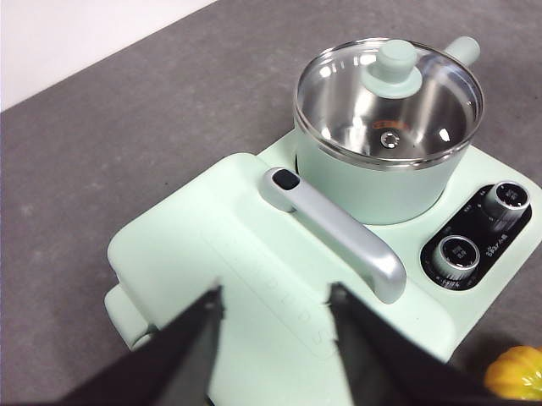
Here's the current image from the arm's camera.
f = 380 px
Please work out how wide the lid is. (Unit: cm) ~10.5 centimeters
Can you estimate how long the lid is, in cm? ~15.3 centimeters
